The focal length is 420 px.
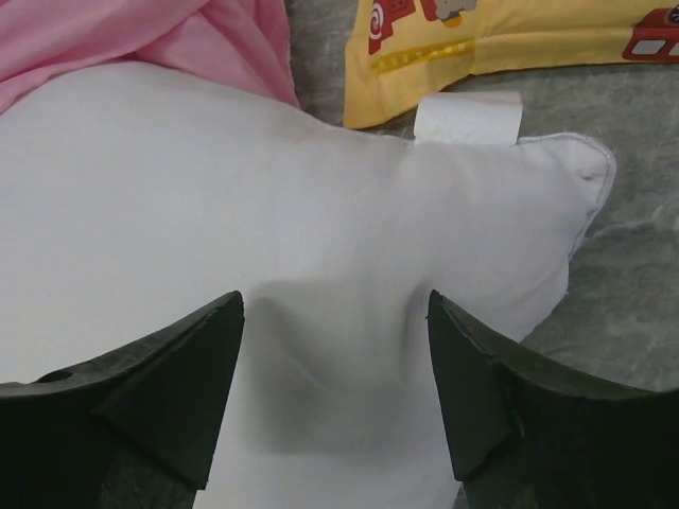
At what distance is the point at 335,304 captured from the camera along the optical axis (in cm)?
16.2

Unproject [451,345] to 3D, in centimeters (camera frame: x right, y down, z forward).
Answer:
(2.8, 2.6, 11.5)

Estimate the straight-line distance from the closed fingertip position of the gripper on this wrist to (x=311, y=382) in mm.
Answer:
37

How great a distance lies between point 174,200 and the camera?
18.7 cm

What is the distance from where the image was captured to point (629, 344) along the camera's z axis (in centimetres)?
29.5

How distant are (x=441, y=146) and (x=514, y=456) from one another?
0.149 metres

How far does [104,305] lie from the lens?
7.24 inches

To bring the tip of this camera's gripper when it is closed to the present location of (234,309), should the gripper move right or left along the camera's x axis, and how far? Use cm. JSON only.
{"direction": "left", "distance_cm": 3.2}

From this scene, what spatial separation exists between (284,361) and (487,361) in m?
0.096

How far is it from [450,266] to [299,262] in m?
0.060

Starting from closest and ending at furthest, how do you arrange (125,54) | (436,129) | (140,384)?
(140,384) < (436,129) < (125,54)

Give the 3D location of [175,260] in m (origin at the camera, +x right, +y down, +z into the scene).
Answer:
(-0.075, 0.003, 0.180)

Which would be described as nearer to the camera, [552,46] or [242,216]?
[242,216]

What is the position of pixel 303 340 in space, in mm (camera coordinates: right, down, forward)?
(-17, 35, 164)

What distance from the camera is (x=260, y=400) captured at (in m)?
0.162

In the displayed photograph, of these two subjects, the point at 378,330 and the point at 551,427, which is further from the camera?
the point at 378,330

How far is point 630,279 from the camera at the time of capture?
11.81 inches

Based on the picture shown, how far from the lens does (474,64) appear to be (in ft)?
1.060

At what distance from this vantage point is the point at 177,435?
3.73 inches

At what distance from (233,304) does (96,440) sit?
7.5 centimetres

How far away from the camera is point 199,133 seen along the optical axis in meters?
0.200

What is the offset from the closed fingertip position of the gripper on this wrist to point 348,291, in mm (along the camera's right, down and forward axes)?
(5, -3, 13)

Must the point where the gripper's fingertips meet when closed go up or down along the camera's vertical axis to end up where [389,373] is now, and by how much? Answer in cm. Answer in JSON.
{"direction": "down", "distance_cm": 2.9}

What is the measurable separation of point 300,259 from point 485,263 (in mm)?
74

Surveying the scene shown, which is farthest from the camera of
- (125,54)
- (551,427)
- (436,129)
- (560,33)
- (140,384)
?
(560,33)

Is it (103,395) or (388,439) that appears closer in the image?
(103,395)

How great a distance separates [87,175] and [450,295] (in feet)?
0.586
